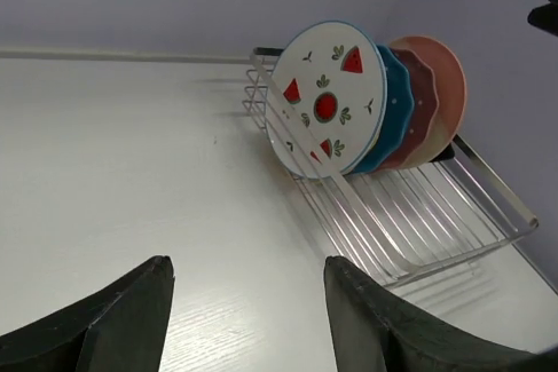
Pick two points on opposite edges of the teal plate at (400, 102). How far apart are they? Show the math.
Real size ~ 14.2 cm
Edges: (378, 166), (398, 62)
Size in pixels = sqrt((398 - 378)**2 + (166 - 62)**2) = 106 px
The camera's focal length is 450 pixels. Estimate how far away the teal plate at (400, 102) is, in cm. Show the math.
Depth = focal length * real size / size in pixels = 450 * 14.2 / 106 = 60.3 cm
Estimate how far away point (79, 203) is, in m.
0.497
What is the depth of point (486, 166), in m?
0.748
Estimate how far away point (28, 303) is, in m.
0.400
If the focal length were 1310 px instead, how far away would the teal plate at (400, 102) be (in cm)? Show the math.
Depth = focal length * real size / size in pixels = 1310 * 14.2 / 106 = 175.5 cm
